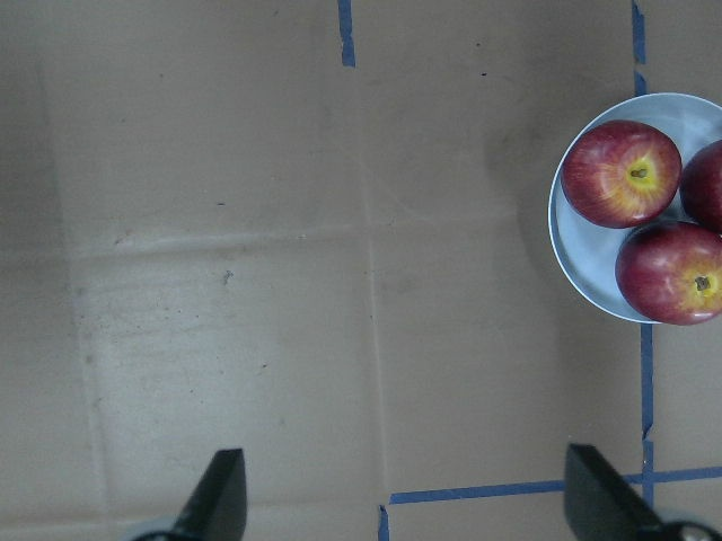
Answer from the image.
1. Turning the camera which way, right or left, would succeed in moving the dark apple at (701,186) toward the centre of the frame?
Right
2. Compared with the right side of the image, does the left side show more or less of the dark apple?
Less
